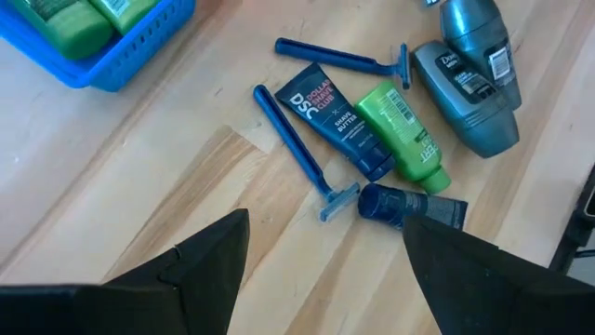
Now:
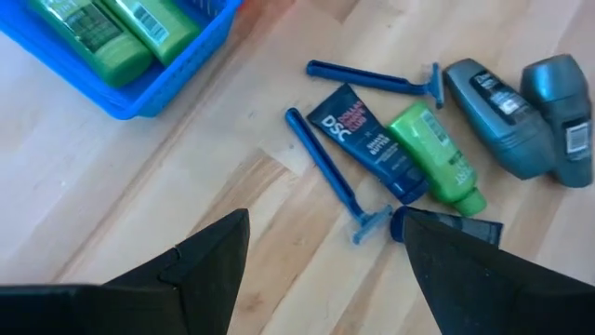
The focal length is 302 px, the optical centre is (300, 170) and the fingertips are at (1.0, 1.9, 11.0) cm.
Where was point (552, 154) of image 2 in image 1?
[512, 132]
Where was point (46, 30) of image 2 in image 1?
out of view
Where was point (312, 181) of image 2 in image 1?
[280, 158]
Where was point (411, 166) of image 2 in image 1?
[377, 143]
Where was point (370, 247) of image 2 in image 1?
[337, 224]
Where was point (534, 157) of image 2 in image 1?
[495, 135]
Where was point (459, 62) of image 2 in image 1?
[426, 44]
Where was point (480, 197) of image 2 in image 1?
[444, 175]
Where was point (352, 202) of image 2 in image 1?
[320, 180]
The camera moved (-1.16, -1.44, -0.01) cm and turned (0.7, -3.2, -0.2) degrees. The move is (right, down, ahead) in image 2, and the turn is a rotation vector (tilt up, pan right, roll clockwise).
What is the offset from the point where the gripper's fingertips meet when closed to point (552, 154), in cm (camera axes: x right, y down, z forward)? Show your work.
Same point in image 1: (512, 132)
Lens distortion: small
Without the rotation = (512, 132) rotated by (-0.7, 3.2, 0.2) degrees = (538, 135)
Parallax in y = 135 - 154 = -19 px
Pixels from centre = 135 - 170 = -35 px
Depth = (focal length * move down - pixels from centre * move ahead) / parallax = (302 * (-1.44) - (-35) * (-0.01)) / (-19) = (-434.88 - 0.35) / (-19) = -435.23 / (-19) = 22.9 cm
Right of the camera ~ 19.4 cm
Down from the camera ~ -1.3 cm
Offset = (right, down, depth) - fingertips = (19.4, -1.3, 22.9) - (1.0, 1.9, 11.0) = (18.4, -3.2, 11.9) cm
Between the fingers? no
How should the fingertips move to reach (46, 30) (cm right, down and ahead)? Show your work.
Same point in image 1: out of view, so can't triangulate
Estimated depth ~ 21.1 cm
Right of the camera ~ -17.9 cm
Down from the camera ~ -9.9 cm
Offset = (right, down, depth) - fingertips = (-17.9, -9.9, 21.1) - (1.0, 1.9, 11.0) = (-18.9, -11.8, 10.1) cm
Between the fingers? no
